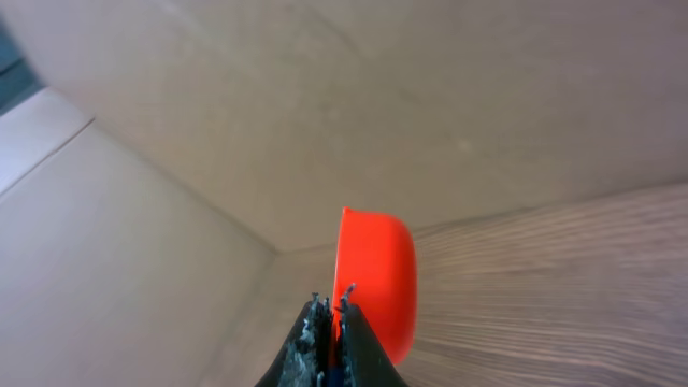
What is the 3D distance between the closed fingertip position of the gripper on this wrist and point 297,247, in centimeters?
76.4

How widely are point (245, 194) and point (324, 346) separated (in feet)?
2.182

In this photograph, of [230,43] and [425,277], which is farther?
[425,277]

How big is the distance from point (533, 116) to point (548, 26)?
7.5cm

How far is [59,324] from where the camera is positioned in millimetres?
884

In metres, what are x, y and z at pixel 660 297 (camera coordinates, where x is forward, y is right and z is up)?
(0.233, 0.215, -0.071)

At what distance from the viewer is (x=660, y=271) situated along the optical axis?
0.242m

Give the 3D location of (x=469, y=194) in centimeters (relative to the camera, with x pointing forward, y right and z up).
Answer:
(38.7, 14.2, -0.2)

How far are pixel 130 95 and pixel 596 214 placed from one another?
2.197ft

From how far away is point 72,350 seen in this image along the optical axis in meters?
0.882

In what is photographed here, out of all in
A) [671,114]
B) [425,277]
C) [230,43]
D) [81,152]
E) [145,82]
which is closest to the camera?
[671,114]

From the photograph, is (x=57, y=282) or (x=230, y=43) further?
(x=57, y=282)

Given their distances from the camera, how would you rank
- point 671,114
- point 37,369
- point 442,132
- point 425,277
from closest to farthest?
point 671,114 < point 442,132 < point 425,277 < point 37,369

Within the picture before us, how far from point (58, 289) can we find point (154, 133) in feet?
1.843

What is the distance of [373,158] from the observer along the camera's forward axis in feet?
1.360

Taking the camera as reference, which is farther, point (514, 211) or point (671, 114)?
point (514, 211)

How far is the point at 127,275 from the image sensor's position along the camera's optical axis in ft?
3.145

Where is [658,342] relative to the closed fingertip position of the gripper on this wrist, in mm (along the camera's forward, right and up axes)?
(125, 202, -61)

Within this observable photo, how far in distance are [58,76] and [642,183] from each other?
0.911m

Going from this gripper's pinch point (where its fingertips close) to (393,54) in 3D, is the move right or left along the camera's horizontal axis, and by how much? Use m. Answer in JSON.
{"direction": "right", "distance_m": 0.044}

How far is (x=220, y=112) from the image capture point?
491 mm

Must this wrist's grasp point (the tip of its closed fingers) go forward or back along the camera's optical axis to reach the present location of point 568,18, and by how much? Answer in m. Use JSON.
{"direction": "forward", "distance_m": 0.117}

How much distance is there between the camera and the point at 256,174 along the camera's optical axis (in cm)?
60.6

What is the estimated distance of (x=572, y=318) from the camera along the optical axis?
270 mm

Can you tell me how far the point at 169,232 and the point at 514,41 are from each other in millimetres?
1019

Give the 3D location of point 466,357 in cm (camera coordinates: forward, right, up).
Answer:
(32.5, 11.7, -15.5)

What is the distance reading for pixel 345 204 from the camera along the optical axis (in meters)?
0.545
